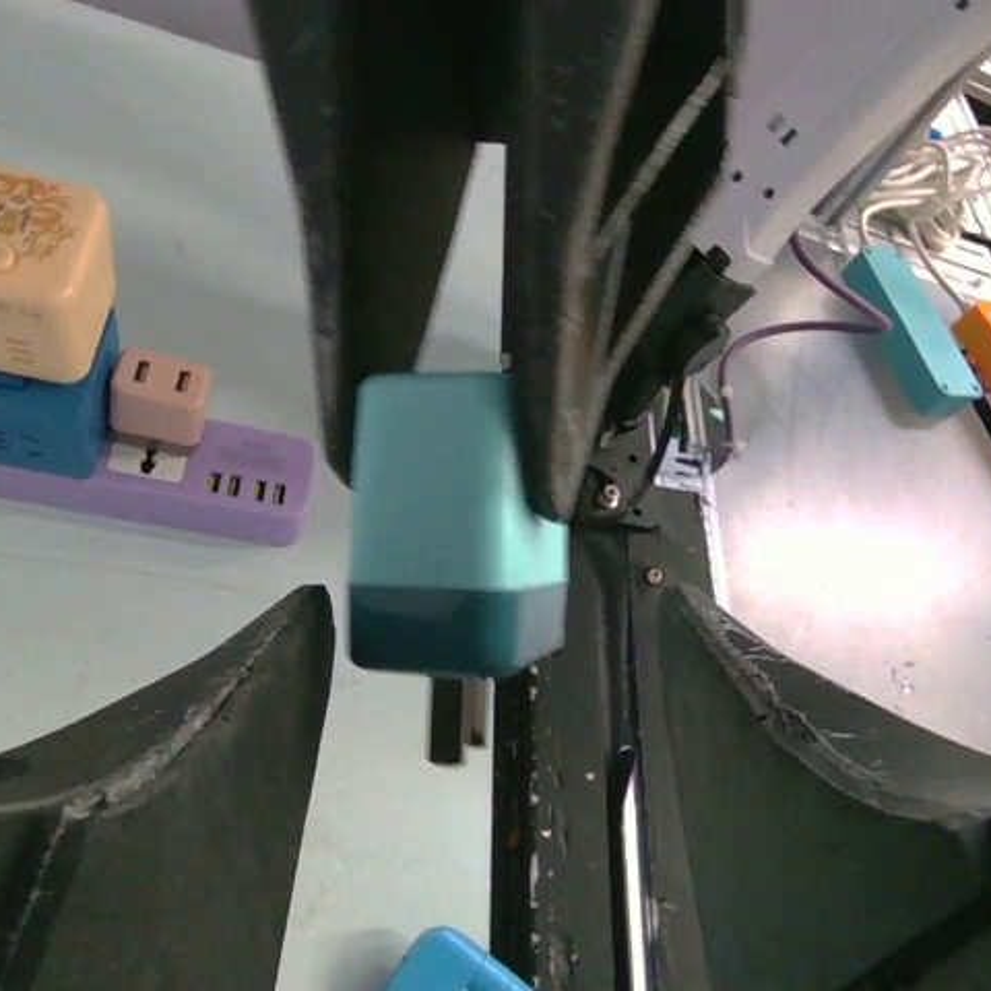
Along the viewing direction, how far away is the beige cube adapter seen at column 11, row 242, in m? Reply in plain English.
Measured from the camera, the beige cube adapter seen at column 11, row 242 is 0.319 m away.
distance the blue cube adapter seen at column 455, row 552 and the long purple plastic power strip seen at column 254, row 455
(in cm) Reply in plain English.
A string stretched from the blue cube adapter seen at column 455, row 552 to the long purple plastic power strip seen at column 254, row 455 would measure 34.1 cm.
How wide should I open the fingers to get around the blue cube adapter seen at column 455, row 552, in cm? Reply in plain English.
For the blue cube adapter seen at column 455, row 552, the width is 3.3 cm.
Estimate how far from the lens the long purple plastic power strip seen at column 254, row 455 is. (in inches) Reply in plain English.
From the viewpoint of this photo, the long purple plastic power strip seen at column 254, row 455 is 17.5 in away.
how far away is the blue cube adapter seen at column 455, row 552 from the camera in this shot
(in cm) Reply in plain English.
In this image, the depth of the blue cube adapter seen at column 455, row 552 is roughly 12.6 cm.
